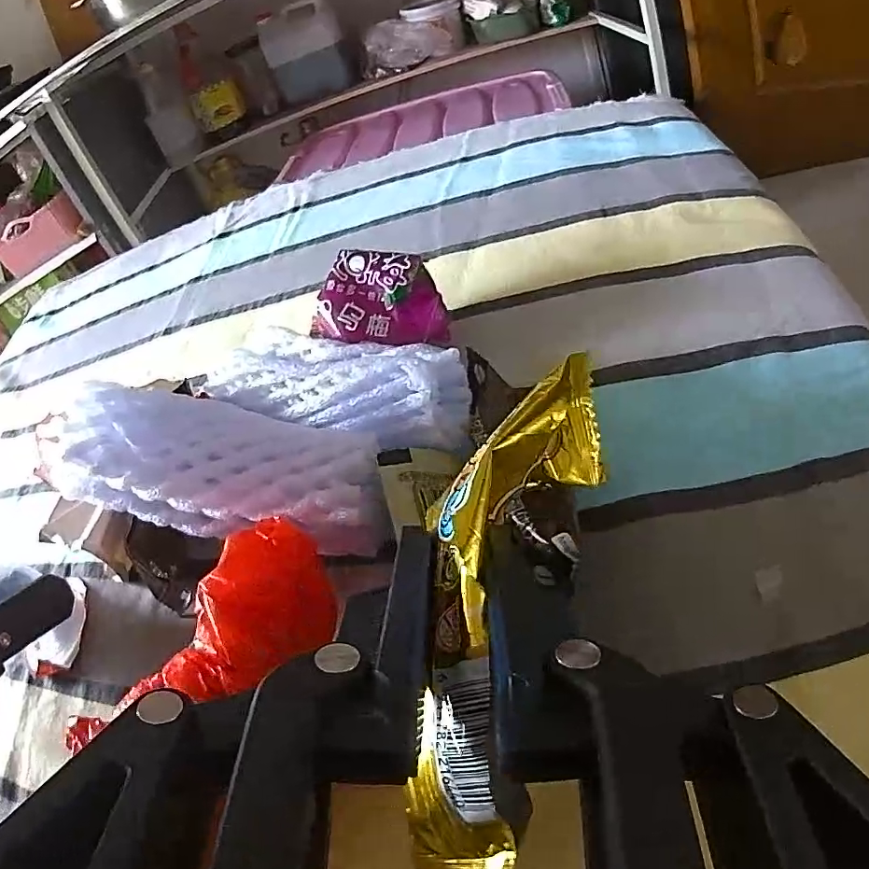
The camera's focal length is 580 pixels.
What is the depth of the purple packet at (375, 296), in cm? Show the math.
Actual span ~ 4.6 cm
Endpoints: (318, 294), (442, 300)
Span in pixels = sqrt((442 - 318)**2 + (300 - 294)**2) = 124 px
Distance from the camera = focal length * actual span / span in pixels = 580 * 4.6 / 124 = 21.5 cm
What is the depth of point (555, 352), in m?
0.202
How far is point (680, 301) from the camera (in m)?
0.200
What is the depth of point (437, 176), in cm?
33.0
